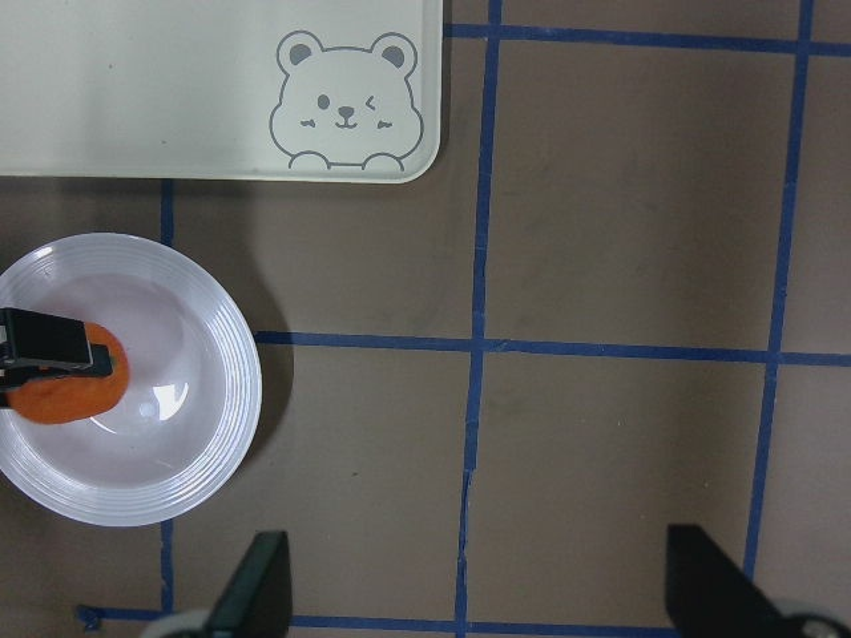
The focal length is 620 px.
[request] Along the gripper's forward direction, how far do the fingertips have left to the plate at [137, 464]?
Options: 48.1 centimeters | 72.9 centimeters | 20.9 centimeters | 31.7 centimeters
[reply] 31.7 centimeters
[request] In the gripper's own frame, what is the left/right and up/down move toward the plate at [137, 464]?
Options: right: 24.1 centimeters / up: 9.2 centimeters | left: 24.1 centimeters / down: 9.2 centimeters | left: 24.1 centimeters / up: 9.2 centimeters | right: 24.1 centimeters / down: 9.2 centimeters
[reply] left: 24.1 centimeters / down: 9.2 centimeters
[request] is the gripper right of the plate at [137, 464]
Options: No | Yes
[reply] Yes
